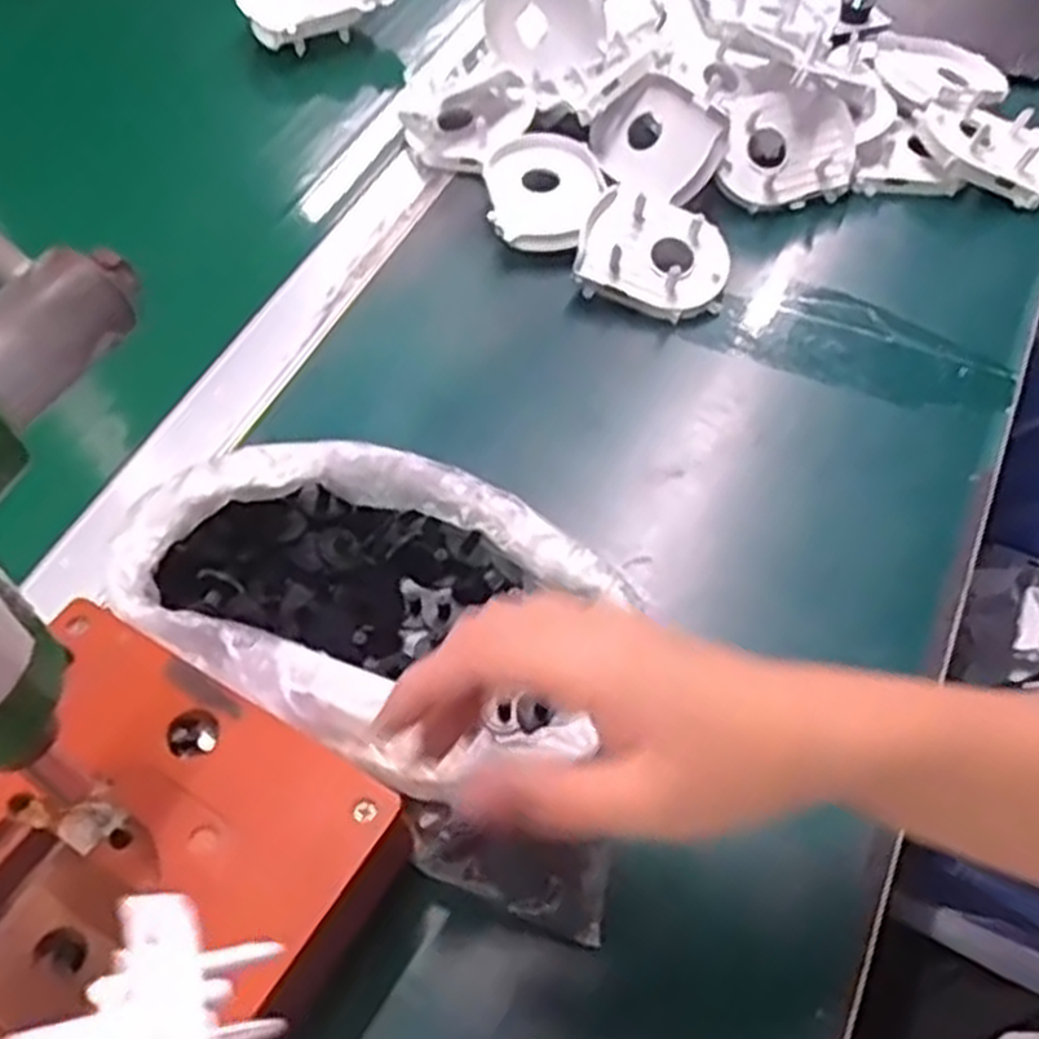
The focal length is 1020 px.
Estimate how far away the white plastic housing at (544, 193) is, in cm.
59.1
